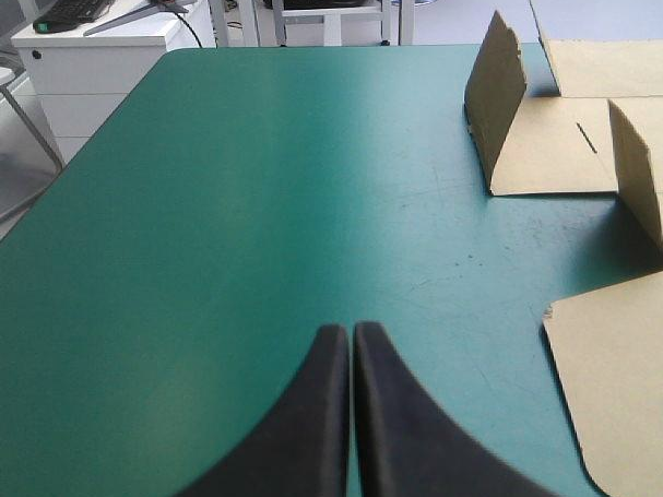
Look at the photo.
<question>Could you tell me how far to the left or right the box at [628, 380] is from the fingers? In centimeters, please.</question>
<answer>right 16.0 cm</answer>
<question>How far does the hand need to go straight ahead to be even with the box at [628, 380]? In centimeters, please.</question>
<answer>15.4 cm</answer>
